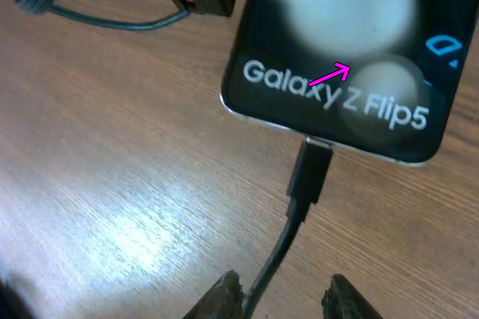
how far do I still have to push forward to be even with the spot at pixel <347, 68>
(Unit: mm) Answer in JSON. {"result_mm": 31}
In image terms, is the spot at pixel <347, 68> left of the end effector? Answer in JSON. {"result": false}
